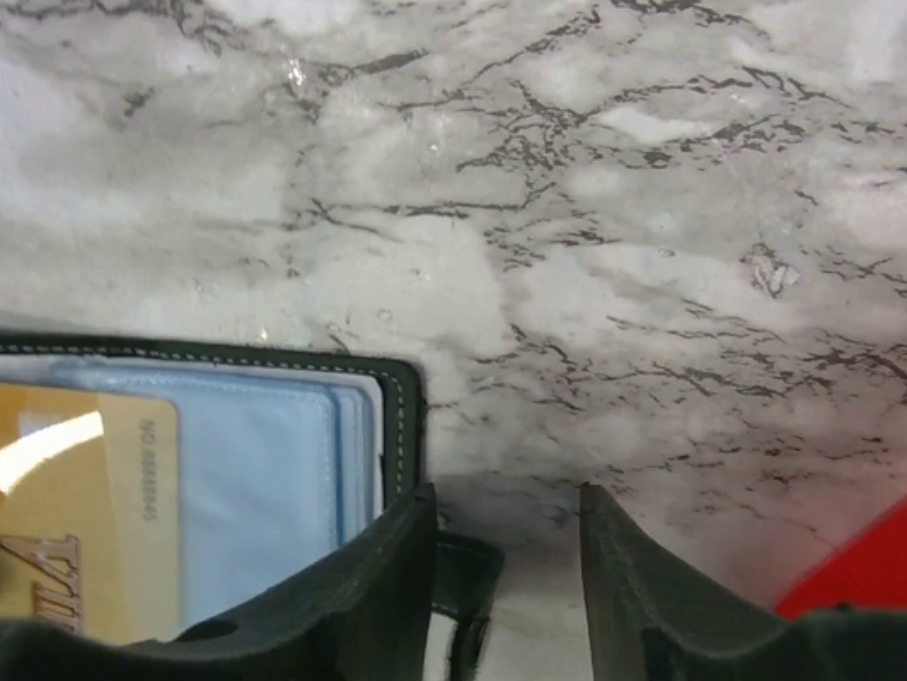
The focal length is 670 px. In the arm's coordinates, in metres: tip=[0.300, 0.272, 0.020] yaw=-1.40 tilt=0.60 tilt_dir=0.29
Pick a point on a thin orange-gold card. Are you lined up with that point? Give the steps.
Thin orange-gold card: pixel (77, 465)
Where the gripper would land if lowered vertically: (508, 493)
Gap right in the picture: about -0.096 m
Gap up in the picture: about 0.009 m
Picture right, in the arm's axes = (cos(yaw), sin(yaw)) = (cos(-1.40), sin(-1.40)) = (0.170, -0.985)
Picture up, in the arm's axes = (-sin(yaw), cos(yaw)) = (0.985, 0.170)
Move = gap right * picture right + gap up * picture up = -0.096 * (0.170, -0.985) + 0.009 * (0.985, 0.170) = (-0.007, 0.096) m
Target = tip + move = (0.300, 0.272) + (-0.007, 0.096) = (0.293, 0.368) m
Distance to move = sqrt((-0.007)^2 + 0.096^2) = 0.096 m
Lined up (within 0.02 m)? 0.096 >= 0.02, so no
